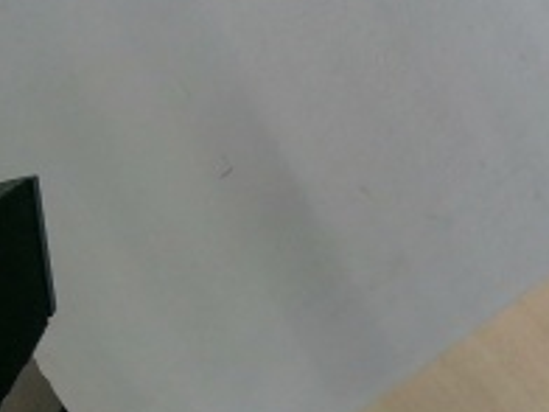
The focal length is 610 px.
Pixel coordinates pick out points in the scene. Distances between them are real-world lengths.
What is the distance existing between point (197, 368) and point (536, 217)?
5.65 inches

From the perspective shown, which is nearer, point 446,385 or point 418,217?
point 418,217

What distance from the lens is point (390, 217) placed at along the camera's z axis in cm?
23.7

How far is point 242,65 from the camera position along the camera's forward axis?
0.23 m

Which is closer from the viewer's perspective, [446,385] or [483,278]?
[483,278]

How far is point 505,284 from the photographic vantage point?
0.24 metres

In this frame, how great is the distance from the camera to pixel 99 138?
9.11 inches

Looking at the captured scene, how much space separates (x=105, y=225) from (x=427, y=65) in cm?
13.9

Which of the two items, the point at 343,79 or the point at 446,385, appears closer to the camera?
the point at 343,79

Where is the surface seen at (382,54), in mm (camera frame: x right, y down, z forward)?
(42, -59, 234)

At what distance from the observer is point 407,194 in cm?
23.7

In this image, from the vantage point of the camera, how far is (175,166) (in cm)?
23.3

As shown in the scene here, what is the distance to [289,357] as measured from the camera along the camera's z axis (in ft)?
0.78

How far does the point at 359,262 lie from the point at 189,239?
0.217 ft

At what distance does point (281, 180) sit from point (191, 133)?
0.04 meters

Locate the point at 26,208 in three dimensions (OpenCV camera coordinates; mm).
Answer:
(-39, 0, 95)

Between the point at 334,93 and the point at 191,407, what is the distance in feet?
0.43

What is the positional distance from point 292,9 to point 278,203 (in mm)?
75

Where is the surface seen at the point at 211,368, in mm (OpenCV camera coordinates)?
(-24, 61, 237)

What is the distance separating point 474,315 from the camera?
9.47 inches

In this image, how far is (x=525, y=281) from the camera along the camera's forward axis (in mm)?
241
